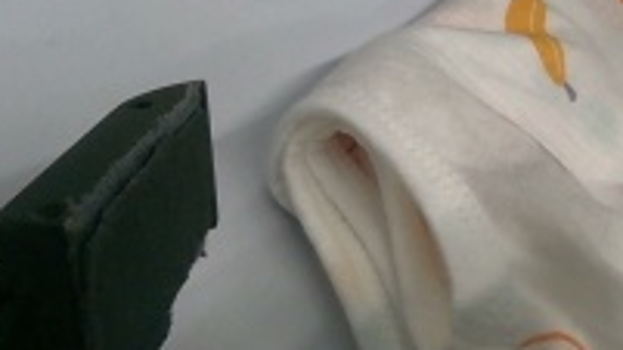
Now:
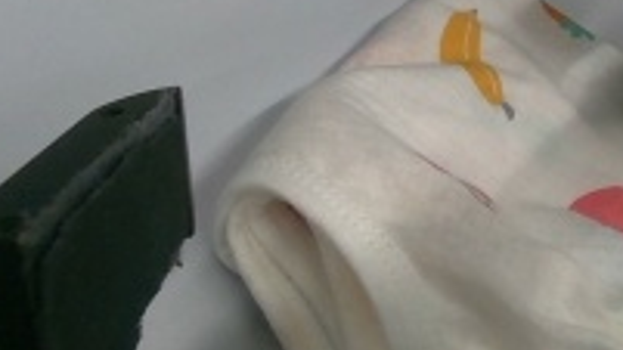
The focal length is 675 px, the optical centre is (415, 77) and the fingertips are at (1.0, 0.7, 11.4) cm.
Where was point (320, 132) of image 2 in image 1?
[388, 71]
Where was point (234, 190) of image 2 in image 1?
[296, 114]
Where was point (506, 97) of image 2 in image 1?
[568, 77]
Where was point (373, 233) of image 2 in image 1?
[440, 170]
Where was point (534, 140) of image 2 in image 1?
[599, 120]
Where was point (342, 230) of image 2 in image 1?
[408, 161]
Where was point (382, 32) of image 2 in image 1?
[447, 2]
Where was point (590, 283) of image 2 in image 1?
out of view
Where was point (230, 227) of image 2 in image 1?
[287, 158]
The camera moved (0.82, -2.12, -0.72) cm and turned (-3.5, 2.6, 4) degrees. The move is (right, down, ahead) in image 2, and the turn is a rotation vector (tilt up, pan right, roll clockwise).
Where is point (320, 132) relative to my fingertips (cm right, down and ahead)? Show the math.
Match in image 1: (388, 71)
Lens distortion: small
With the camera's turn undone = (388, 71) rotated by (3.5, -2.6, -4) degrees = (355, 33)
Shift in y = 33 - 132 = -99 px
Pixels from centre = 33 - 77 = -44 px
Depth = (focal length × move down - pixels from centre × move ahead) / shift = (675 × (-2.12) - (-44) × (-0.72)) / (-99) = (-1431 - 31.68) / (-99) = -1462.68 / (-99) = 14.8 cm
Right of the camera = (x - centre x) × depth / focal length = (320 - 415) × 14.8 / 675 = -2.1 cm
Down from the camera = (y - centre y) × depth / focal length = (132 - 77) × 14.8 / 675 = 1.2 cm
Offset = (right, down, depth) - fingertips = (-2.1, 1.2, 14.8) - (1.0, 0.7, 11.4) = (-3.1, 0.5, 3.4) cm
Is that point where the fingertips would close? no
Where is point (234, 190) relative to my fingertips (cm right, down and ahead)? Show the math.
Match in image 1: (296, 114)
Lens distortion: small
With the camera's turn undone = (296, 114) rotated by (3.5, -2.6, -4) degrees = (266, 82)
Shift in y = 82 - 190 = -108 px
Pixels from centre = 82 - 77 = 5 px
Depth = (focal length × move down - pixels from centre × move ahead) / shift = (675 × (-2.12) - 5 × (-0.72)) / (-108) = (-1431 - (-3.6)) / (-108) = -1427.4 / (-108) = 13.2 cm
Right of the camera = (x - centre x) × depth / focal length = (234 - 415) × 13.2 / 675 = -3.5 cm
Down from the camera = (y - centre y) × depth / focal length = (190 - 77) × 13.2 / 675 = 2.2 cm
Offset = (right, down, depth) - fingertips = (-3.5, 2.2, 13.2) - (1.0, 0.7, 11.4) = (-4.5, 1.5, 1.8) cm
Is that point where the fingertips would close? no
